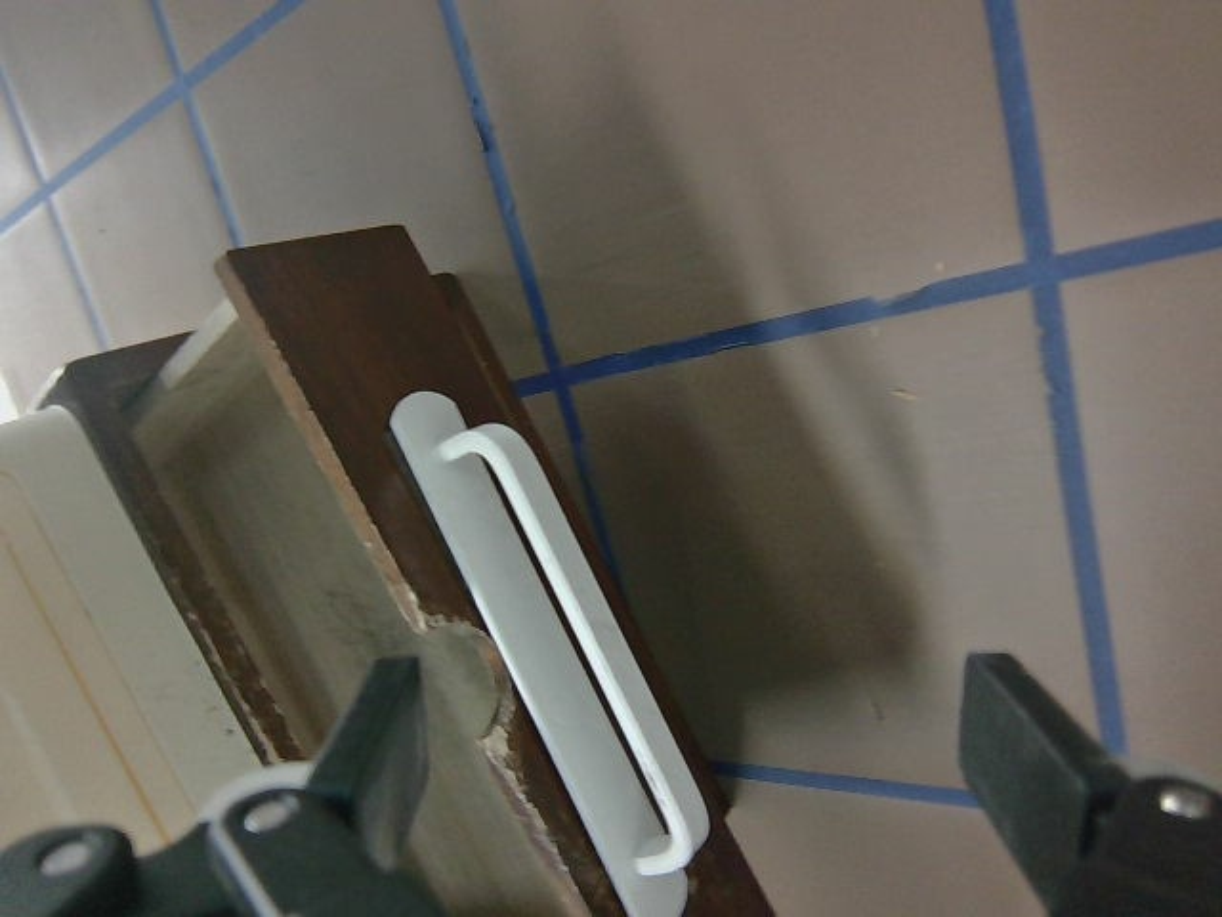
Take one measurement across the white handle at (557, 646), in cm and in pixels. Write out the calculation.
True size ≈ 3.9 cm
Endpoints: (510, 670), (613, 619)
Apparent size = √((613 - 510)² + (670 - 619)²) = 115 px
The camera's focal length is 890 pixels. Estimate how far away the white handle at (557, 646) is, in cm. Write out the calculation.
Distance from the camera = focal length × true size / apparent size = 890 × 3.9 / 115 = 30.2 cm
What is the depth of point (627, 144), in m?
0.39
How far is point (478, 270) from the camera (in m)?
0.47
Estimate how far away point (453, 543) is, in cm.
29.8
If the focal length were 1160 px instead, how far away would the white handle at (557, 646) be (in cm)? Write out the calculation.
Distance from the camera = focal length × true size / apparent size = 1160 × 3.9 / 115 = 39.3 cm
